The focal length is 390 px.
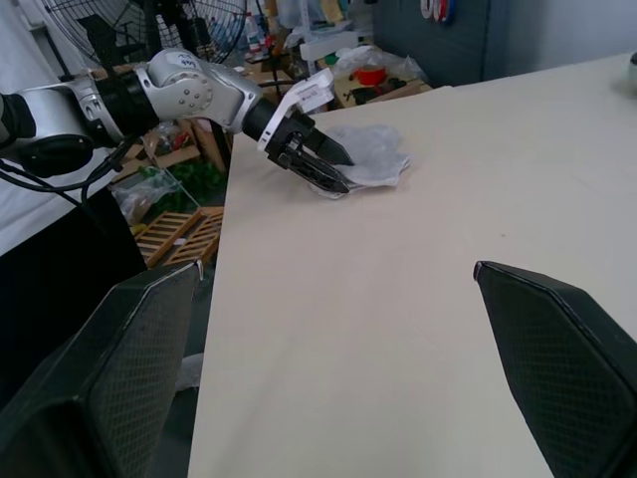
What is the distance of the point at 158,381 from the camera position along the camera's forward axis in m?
0.07

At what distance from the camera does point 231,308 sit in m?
0.33

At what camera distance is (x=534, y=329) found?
3.01 inches

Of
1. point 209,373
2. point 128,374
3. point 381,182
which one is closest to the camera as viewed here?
point 128,374

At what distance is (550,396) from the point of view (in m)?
0.07

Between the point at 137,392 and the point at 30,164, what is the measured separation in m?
0.34

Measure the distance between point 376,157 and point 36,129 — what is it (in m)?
0.34

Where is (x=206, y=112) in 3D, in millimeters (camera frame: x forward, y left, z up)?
(401, 116, 128)

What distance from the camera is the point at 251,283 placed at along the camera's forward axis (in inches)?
13.82

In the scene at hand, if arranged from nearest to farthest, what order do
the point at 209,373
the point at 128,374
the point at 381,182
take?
1. the point at 128,374
2. the point at 209,373
3. the point at 381,182

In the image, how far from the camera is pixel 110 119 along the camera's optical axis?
1.156 feet

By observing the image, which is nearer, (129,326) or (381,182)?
(129,326)

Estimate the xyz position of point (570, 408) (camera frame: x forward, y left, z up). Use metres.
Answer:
(0.067, -0.044, -0.030)

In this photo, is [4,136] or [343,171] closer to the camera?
[4,136]

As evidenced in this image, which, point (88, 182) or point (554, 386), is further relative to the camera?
point (88, 182)

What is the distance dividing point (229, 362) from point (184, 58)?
28.7 centimetres

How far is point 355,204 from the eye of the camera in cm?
42.5

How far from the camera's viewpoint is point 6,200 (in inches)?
17.01

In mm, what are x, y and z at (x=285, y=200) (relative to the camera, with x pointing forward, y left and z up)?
(461, 40, 42)

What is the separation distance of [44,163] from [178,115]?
124 millimetres

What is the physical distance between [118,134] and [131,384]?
1.173 ft

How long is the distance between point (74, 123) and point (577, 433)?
395 mm

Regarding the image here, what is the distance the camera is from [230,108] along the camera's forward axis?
1.331 feet
